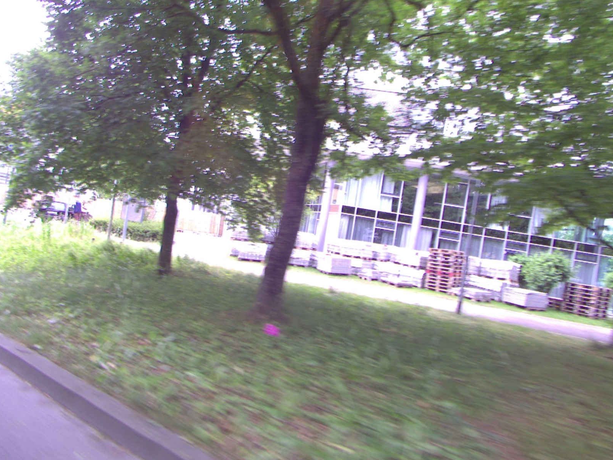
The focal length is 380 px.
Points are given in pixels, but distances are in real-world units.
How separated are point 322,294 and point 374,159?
3.45 m

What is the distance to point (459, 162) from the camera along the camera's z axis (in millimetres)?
6358

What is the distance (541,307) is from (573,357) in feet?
26.1

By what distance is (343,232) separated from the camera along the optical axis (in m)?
23.0

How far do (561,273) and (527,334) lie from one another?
7026 millimetres

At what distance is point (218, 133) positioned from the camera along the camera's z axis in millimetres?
7604

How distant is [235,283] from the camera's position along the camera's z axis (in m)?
9.18

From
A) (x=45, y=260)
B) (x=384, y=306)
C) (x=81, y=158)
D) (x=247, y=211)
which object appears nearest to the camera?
(x=81, y=158)

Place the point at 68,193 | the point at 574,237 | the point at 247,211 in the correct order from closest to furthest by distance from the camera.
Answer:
the point at 68,193, the point at 247,211, the point at 574,237

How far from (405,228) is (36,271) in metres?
18.9

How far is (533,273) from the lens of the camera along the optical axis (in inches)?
558

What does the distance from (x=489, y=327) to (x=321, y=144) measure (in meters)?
6.16

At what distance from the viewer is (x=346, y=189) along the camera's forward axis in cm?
2312

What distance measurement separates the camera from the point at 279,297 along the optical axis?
5.36m

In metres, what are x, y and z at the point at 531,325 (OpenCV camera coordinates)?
(6.30, 2.56, 10.27)

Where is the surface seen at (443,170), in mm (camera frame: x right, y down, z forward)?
(2842, -1178, 7756)

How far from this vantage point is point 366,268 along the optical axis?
17.5 m

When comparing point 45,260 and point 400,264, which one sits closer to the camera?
point 45,260

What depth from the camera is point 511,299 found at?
1359 centimetres

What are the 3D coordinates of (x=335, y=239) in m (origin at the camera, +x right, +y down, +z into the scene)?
(1.75, 0.53, 22.72)

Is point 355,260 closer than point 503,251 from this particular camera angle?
Yes

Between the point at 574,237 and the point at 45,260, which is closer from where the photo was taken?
the point at 45,260

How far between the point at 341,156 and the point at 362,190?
13605 millimetres
